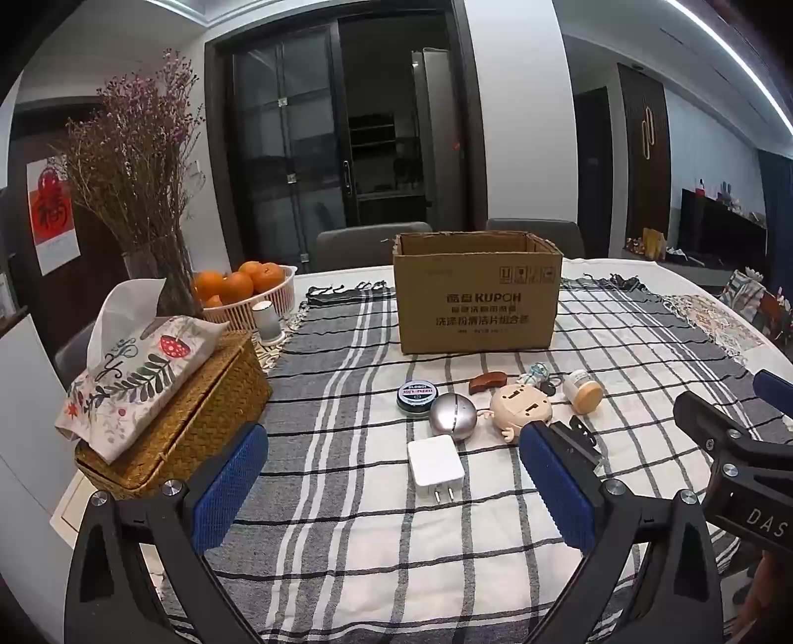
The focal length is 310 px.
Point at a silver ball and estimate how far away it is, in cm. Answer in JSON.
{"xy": [454, 421], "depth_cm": 29.3}
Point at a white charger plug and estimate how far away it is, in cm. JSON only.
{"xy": [436, 466], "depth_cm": 25.4}
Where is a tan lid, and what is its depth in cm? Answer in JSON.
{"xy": [584, 392], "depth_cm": 29.0}
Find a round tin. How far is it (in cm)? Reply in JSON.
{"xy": [416, 397], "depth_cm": 34.6}
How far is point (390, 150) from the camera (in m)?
2.51
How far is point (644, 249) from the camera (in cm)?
201.5
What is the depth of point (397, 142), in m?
2.43
